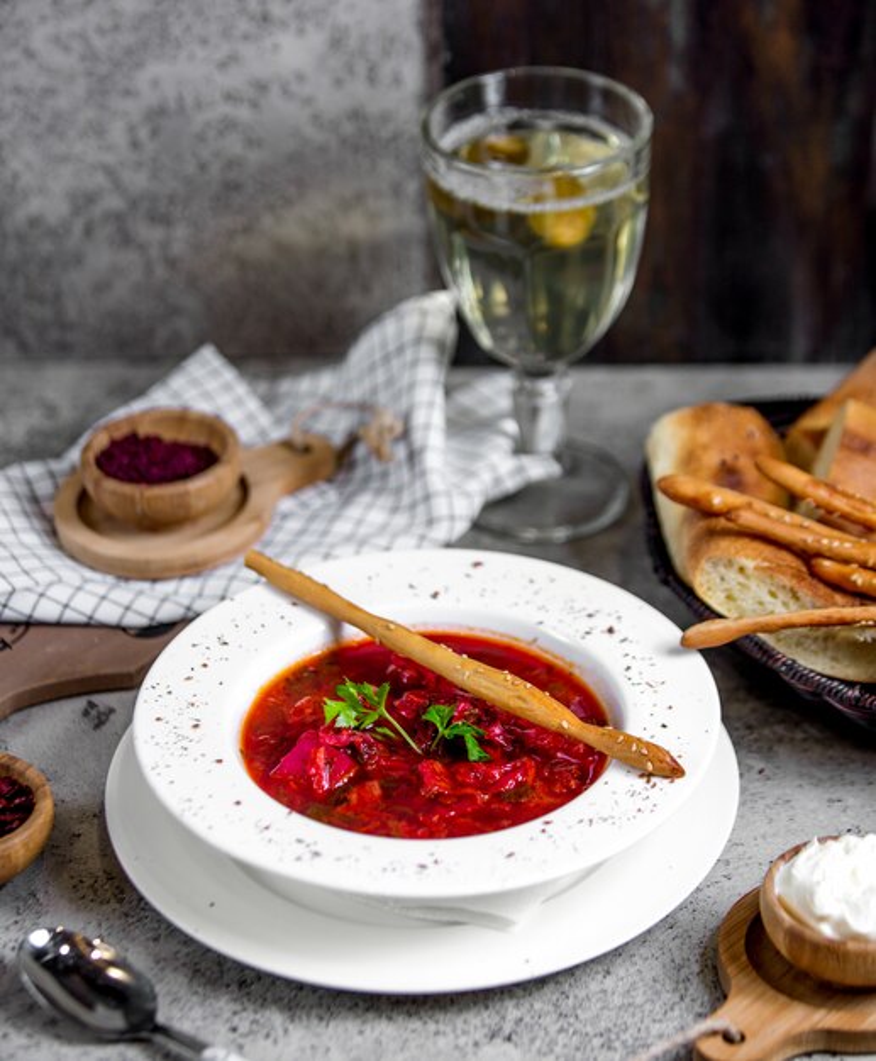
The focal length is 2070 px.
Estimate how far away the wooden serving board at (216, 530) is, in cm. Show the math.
Endpoints: (53, 514), (334, 473)
True size: about 13.8 cm
Size in the image = sqrt((334 - 53)^2 + (514 - 473)^2) = 284 px
Distance = focal length * true size / size in the image = 2070 * 13.8 / 284 = 100.6 cm
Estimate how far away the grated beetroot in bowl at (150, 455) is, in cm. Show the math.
Endpoints: (99, 452), (210, 468)
True size: about 5.5 cm
Size in the image = sqrt((210 - 99)^2 + (468 - 452)^2) = 112 px
Distance = focal length * true size / size in the image = 2070 * 5.5 / 112 = 101.7 cm
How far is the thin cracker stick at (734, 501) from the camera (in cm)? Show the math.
Endpoints: (660, 478), (833, 533)
True size: about 8.0 cm
Size in the image = sqrt((833 - 660)^2 + (533 - 478)^2) = 182 px
Distance = focal length * true size / size in the image = 2070 * 8.0 / 182 = 91.0 cm
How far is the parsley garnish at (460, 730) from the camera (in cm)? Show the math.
Endpoints: (426, 709), (487, 760)
True size: about 3.1 cm
Size in the image = sqrt((487 - 426)^2 + (760 - 709)^2) = 80 px
Distance = focal length * true size / size in the image = 2070 * 3.1 / 80 = 80.2 cm
